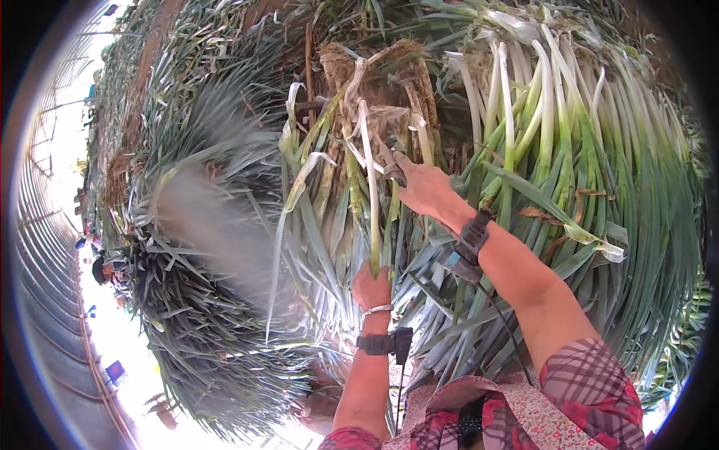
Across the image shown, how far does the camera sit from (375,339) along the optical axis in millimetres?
361

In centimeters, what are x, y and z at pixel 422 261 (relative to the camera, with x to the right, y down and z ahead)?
(12.7, 6.9, 52.5)

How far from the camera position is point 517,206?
364 millimetres

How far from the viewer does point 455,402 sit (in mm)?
285

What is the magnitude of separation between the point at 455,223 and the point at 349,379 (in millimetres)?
299

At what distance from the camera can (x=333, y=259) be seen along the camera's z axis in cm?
61.2

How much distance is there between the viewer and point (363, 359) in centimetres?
34.5

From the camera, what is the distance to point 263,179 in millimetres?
792

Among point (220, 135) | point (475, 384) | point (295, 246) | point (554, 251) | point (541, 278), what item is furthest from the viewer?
point (220, 135)

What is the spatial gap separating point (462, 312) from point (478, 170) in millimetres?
273

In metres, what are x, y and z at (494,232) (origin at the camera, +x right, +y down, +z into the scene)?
(0.166, 0.001, 0.271)

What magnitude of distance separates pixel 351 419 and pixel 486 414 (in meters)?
0.199

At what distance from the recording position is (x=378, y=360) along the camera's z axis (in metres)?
0.344

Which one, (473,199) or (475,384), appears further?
(473,199)

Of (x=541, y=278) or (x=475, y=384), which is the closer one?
(x=541, y=278)

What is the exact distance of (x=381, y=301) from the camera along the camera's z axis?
0.394 m

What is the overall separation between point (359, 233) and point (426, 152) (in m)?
0.263

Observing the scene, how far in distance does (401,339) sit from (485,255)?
0.677 feet

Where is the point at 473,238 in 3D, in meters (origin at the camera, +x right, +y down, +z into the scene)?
(0.139, 0.009, 0.284)

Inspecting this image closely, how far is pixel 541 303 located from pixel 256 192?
35.64 inches

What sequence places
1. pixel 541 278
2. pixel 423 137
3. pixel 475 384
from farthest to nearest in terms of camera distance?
1. pixel 423 137
2. pixel 475 384
3. pixel 541 278

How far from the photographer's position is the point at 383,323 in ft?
1.249

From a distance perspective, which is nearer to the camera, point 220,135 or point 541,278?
point 541,278
